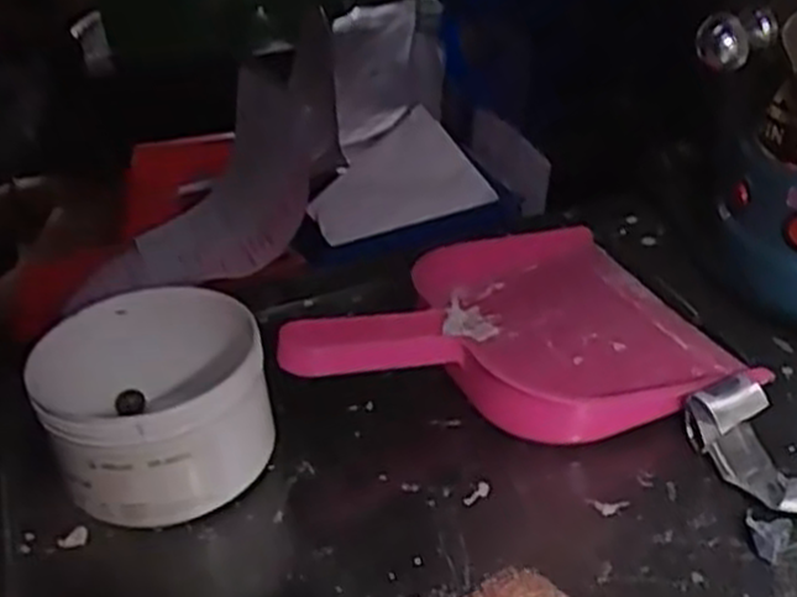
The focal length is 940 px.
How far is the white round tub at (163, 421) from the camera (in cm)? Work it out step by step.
Endpoints: (30, 404), (270, 404)
True span ~ 10.5 cm
Apparent span = 270 - 30 = 240 px
Distance = focal length * true span / apparent span = 940 * 10.5 / 240 = 41.1 cm
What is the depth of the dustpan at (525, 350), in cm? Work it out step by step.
Endpoints: (279, 331), (771, 381)
True span ~ 24.6 cm
Apparent span = sqrt((771 - 279)**2 + (381 - 331)**2) = 495 px
Distance = focal length * true span / apparent span = 940 * 24.6 / 495 = 46.7 cm
